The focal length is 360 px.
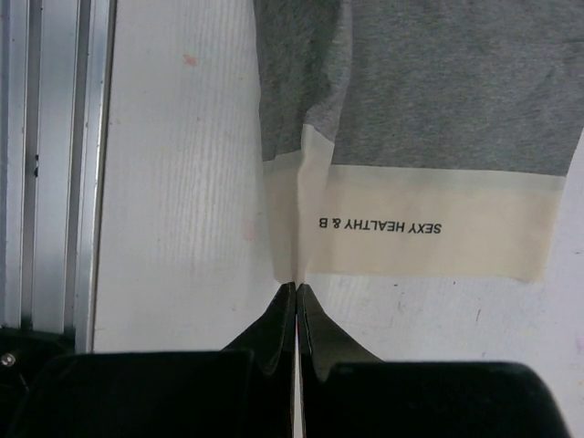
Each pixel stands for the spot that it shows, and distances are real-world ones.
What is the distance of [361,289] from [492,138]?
0.134 m

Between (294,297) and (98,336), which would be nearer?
(294,297)

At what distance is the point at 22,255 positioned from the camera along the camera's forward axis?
24.1 centimetres

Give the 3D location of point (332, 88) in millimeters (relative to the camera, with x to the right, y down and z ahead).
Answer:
(18, -74, 193)

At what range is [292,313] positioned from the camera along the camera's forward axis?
11.1 cm

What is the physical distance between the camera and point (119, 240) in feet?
0.799

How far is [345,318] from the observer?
0.257 metres

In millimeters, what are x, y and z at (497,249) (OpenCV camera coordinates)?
(139, 17, 251)

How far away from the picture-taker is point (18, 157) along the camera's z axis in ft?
0.754

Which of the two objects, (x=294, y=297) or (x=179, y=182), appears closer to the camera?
(x=294, y=297)

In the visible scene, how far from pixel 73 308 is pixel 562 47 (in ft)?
1.212

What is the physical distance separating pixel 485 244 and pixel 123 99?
26.1 centimetres

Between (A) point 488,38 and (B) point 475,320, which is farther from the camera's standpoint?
(B) point 475,320

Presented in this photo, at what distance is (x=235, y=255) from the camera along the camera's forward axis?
247 millimetres

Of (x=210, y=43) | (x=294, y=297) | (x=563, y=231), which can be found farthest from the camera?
(x=563, y=231)

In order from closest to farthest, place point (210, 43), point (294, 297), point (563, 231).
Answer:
point (294, 297) < point (210, 43) < point (563, 231)

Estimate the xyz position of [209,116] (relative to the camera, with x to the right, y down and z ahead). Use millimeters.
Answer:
(-58, -70, 230)

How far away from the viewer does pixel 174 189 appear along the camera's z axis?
0.781 feet

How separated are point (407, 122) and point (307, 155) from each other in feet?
0.260

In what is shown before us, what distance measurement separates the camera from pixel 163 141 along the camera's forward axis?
232mm

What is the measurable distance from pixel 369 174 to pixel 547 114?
12.3 centimetres

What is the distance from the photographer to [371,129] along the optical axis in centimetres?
23.2

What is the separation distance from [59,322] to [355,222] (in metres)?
0.219
